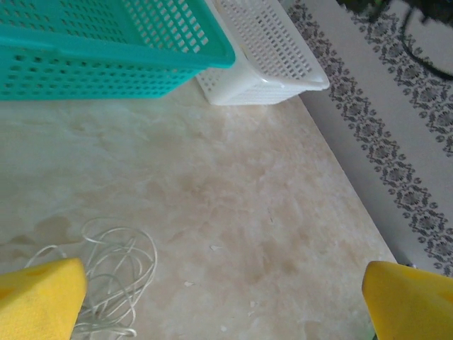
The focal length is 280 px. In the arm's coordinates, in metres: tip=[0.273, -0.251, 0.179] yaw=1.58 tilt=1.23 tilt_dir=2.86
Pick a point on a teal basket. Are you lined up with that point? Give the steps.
Teal basket: pixel (66, 49)
Spot straight below the gripper: (78, 333)
Error right in the image: about -0.082 m
Error up in the image: about 0.137 m
Image right, in the arm's axes = (cos(yaw), sin(yaw)) = (cos(1.58), sin(1.58)) = (-0.009, 1.000)
Image up, in the arm's axes = (-sin(yaw), cos(yaw)) = (-1.000, -0.009)
Move = error right * image right + error up * image up = -0.082 * (-0.009, 1.000) + 0.137 * (-1.000, -0.009) = (-0.136, -0.083) m
New position = tip + move = (0.273, -0.251) + (-0.136, -0.083) = (0.137, -0.334) m
Distance to move = sqrt((-0.136)^2 + (-0.083)^2) = 0.159 m
Lined up (within 0.02 m)? 0.159 >= 0.02, so no
